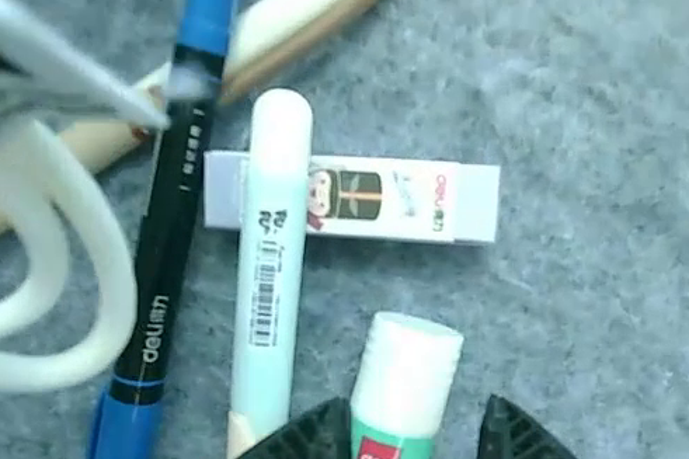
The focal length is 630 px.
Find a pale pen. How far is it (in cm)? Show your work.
Position in the image: (271, 270)
Edges: (238, 273), (301, 279)
Size in pixels = √((301 - 238)² + (279 - 273)²) = 63 px
Physical size ≈ 1.2 cm
Depth = focal length · physical size / size in pixels = 630 · 1.2 / 63 = 12.0 cm
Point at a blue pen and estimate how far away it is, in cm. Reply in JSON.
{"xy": [162, 284], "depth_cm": 13.3}
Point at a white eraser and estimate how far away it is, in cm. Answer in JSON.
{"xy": [350, 197], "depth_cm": 12.8}
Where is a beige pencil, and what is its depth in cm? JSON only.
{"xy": [296, 17], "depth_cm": 13.1}
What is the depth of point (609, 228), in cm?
13.9
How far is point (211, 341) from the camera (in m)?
0.147
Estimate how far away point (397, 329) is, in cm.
12.8
